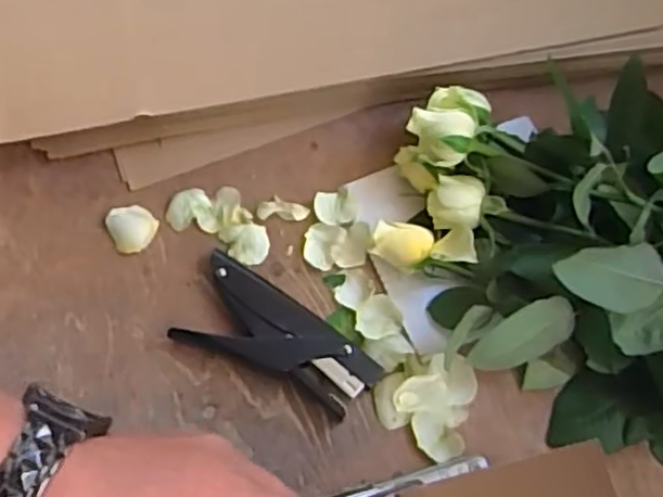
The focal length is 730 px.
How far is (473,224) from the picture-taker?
0.545 m

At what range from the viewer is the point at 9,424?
0.302 metres

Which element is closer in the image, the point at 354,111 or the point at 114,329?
the point at 114,329

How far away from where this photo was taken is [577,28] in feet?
1.949

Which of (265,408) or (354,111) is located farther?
(354,111)

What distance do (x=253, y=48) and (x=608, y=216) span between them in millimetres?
303

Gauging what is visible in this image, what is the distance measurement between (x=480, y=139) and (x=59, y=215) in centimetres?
32.9

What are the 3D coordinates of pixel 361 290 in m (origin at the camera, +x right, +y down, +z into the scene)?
(0.023, 0.032, 0.562)

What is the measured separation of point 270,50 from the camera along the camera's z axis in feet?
1.879

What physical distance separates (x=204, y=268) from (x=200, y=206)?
0.049m

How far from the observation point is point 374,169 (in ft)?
1.959

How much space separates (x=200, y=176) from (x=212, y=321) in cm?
12.0

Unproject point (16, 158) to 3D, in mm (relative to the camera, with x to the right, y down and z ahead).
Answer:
(-253, -72, 586)

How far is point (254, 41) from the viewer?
0.574m

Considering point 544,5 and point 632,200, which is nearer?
point 632,200

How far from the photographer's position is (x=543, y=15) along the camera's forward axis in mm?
599

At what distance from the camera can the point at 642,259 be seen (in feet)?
1.600

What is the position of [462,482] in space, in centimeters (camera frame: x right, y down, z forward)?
(5.9, 10.6, 33.2)

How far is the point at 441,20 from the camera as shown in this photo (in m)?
0.588

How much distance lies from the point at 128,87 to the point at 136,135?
0.060m

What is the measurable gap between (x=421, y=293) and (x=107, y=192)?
0.260 m
